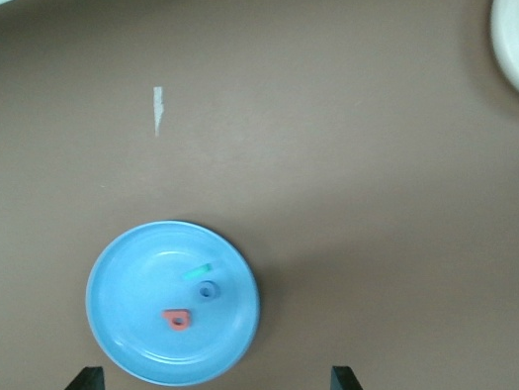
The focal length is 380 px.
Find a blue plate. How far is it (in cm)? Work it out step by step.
Position in the image: (173, 302)
Opposite edges: (86, 303), (258, 303)
Apparent size = 258 - 86 = 172 px
Actual size ~ 19.9 cm
Depth = focal length * actual size / apparent size = 380 * 19.9 / 172 = 44.0 cm
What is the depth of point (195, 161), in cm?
44.0
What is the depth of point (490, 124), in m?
0.429
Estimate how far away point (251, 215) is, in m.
0.448
